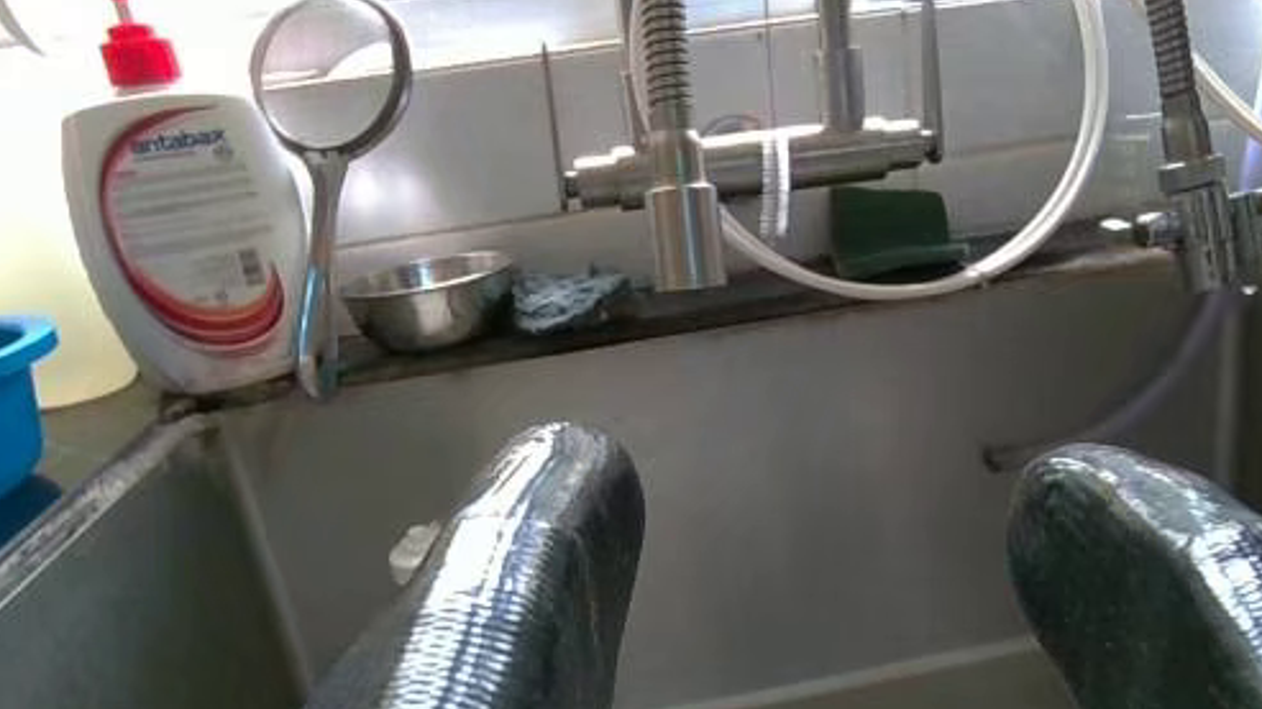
### Not the length, the width: how wide is the small steel bowl @ column 426, row 303? In millimetres, please. Just the number.
76

### the depth at the small steel bowl @ column 426, row 303? In millimetres, please. Just the number.
479

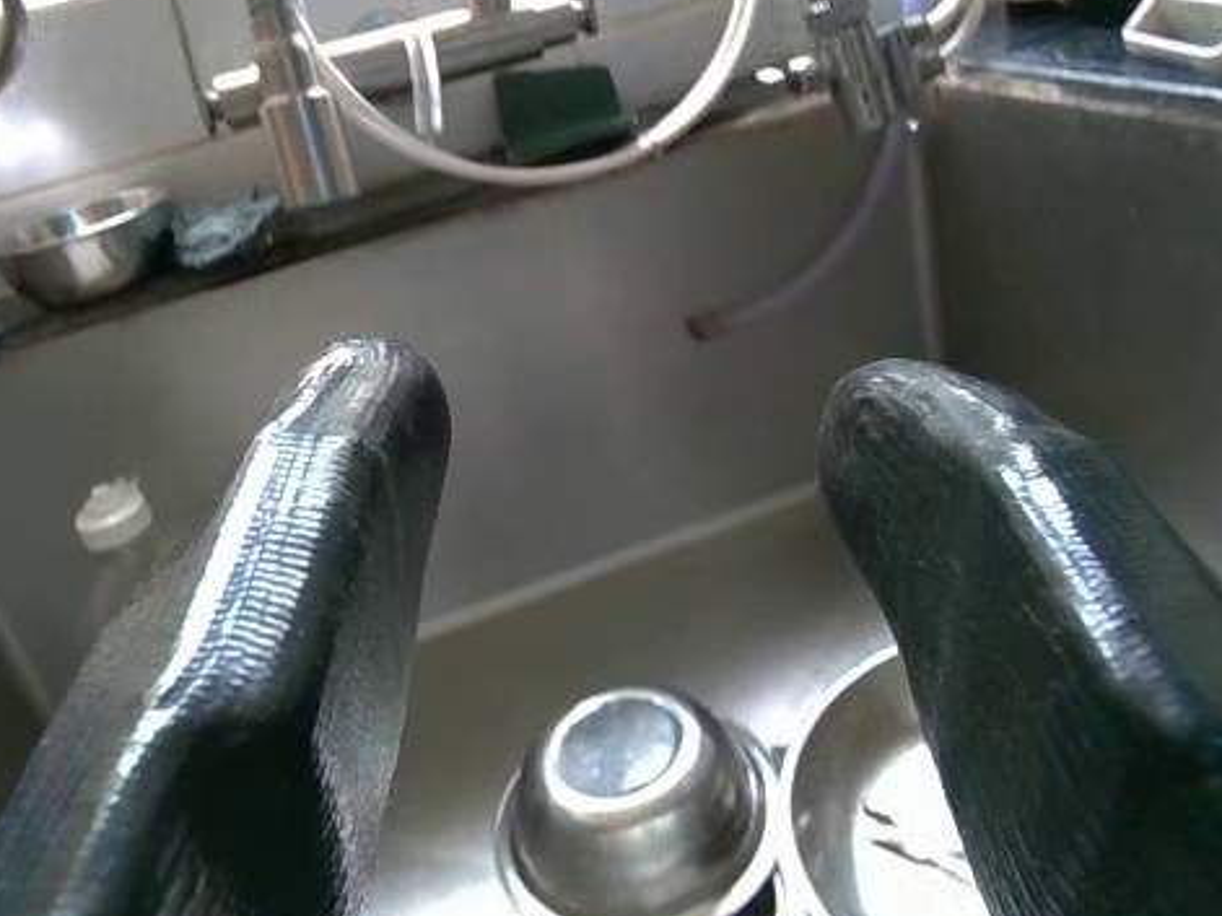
### the depth at the small steel bowl @ column 73, row 255? In millimetres, please. Just the number.
461

